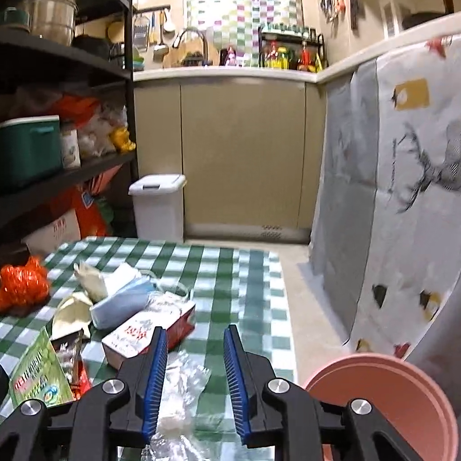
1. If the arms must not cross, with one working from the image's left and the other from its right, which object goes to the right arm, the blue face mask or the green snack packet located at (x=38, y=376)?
The blue face mask.
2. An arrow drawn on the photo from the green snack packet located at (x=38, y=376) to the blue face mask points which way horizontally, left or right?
Right.
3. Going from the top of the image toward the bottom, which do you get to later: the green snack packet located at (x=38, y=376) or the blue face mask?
The green snack packet.
